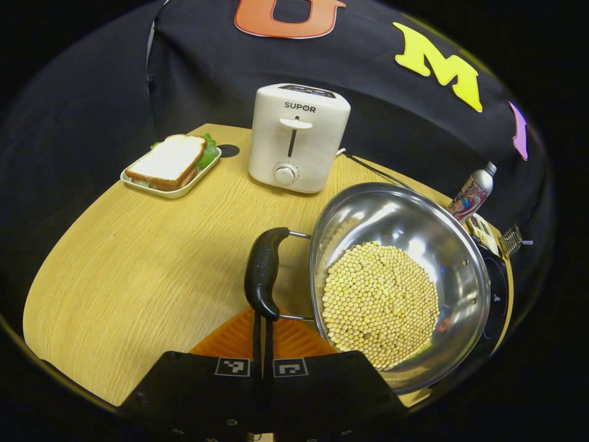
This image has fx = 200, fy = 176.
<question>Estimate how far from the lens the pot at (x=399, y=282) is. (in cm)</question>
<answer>20.4</answer>
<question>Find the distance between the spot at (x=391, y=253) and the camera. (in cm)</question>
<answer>23.4</answer>
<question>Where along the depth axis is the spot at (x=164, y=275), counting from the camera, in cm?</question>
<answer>15.2</answer>
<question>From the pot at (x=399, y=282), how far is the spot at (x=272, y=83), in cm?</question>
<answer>54.4</answer>
